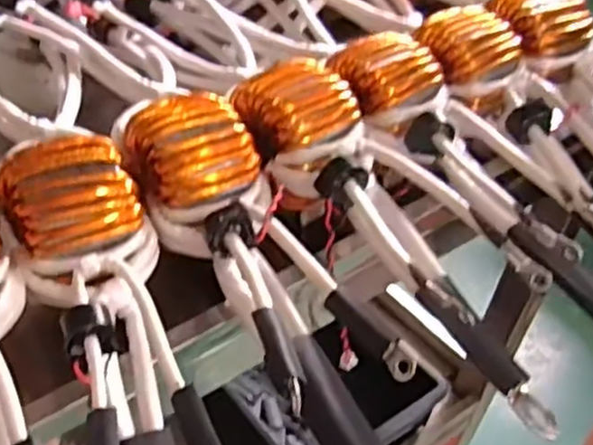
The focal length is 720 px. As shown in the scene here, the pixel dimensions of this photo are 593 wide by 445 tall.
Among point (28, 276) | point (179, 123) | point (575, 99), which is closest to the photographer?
point (28, 276)

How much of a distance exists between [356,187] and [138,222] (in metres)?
0.12

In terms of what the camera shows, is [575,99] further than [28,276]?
Yes

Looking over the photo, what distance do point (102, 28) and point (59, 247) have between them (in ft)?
0.80

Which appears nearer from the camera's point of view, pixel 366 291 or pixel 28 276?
pixel 28 276

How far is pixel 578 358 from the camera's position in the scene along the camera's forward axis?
161.3cm

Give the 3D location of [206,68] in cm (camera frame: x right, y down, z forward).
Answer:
(-5.9, -10.0, 47.6)

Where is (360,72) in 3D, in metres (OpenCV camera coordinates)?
(0.038, -0.090, 0.448)

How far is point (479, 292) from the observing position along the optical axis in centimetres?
74.5

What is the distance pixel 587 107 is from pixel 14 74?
0.45 meters

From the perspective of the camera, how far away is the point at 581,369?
1.61 metres

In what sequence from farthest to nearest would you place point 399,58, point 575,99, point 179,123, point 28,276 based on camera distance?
1. point 575,99
2. point 399,58
3. point 179,123
4. point 28,276

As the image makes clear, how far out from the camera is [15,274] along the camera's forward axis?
339 mm

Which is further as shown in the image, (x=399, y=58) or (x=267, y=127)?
(x=399, y=58)

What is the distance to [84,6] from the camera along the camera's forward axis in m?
0.54

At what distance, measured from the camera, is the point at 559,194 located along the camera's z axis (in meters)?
0.40

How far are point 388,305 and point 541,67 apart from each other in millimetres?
194

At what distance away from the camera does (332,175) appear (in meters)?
0.40

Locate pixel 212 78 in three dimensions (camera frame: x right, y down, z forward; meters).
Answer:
(-0.055, -0.093, 0.474)

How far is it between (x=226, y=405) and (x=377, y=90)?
45.0 centimetres

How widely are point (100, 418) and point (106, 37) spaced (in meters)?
0.33

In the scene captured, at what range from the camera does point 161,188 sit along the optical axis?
0.38m

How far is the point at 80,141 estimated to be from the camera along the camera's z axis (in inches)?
15.45
